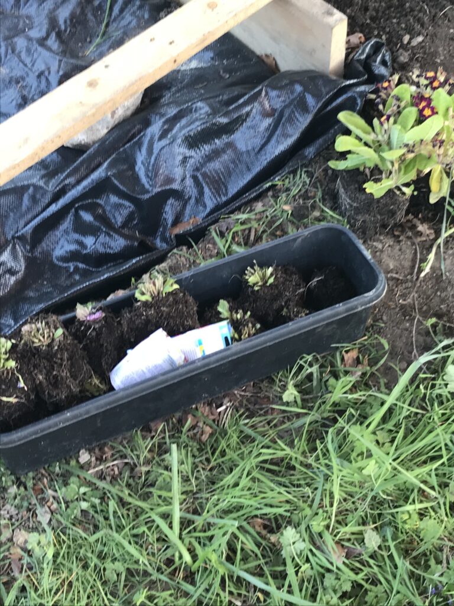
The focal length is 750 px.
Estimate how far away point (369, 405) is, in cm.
99.6
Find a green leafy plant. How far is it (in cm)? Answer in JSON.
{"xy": [155, 286], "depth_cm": 100.2}
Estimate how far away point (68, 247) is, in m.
1.233
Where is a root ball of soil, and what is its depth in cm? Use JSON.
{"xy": [56, 365], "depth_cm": 94.4}
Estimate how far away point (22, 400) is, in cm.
93.1
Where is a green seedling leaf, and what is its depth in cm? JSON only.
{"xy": [425, 129], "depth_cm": 97.8}
